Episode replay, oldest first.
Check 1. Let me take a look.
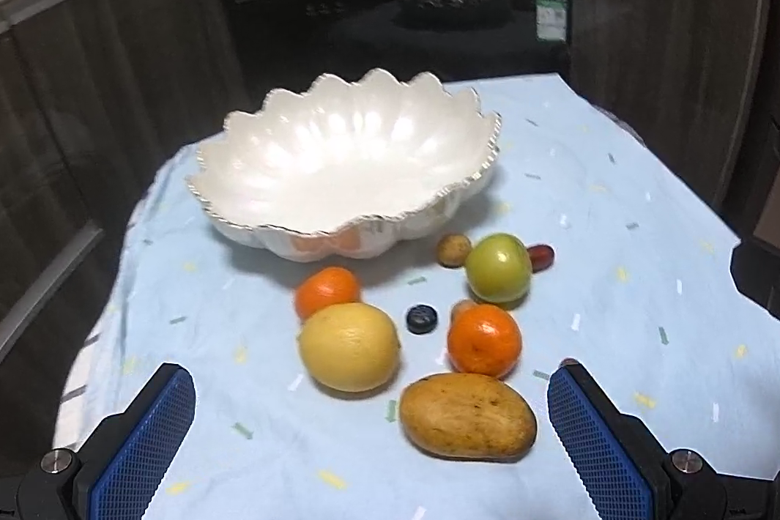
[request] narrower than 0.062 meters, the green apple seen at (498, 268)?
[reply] Yep.
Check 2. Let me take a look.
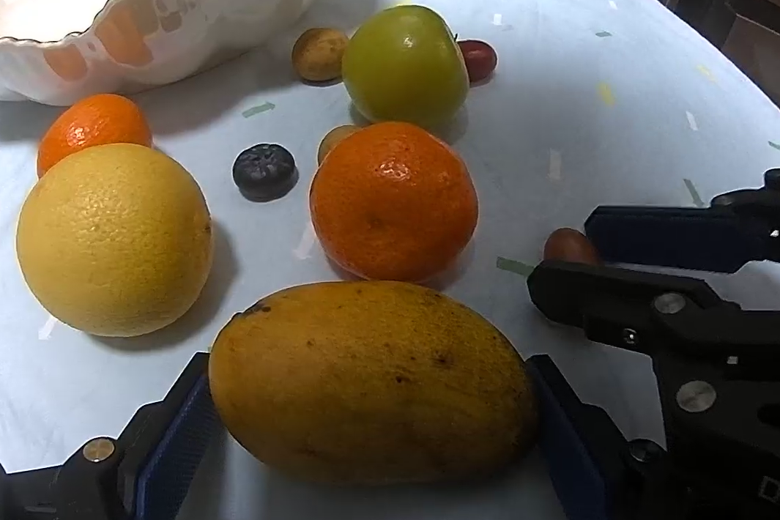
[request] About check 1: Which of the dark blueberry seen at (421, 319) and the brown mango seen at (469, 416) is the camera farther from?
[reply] dark blueberry
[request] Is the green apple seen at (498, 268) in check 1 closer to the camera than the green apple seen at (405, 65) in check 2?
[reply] Nope.
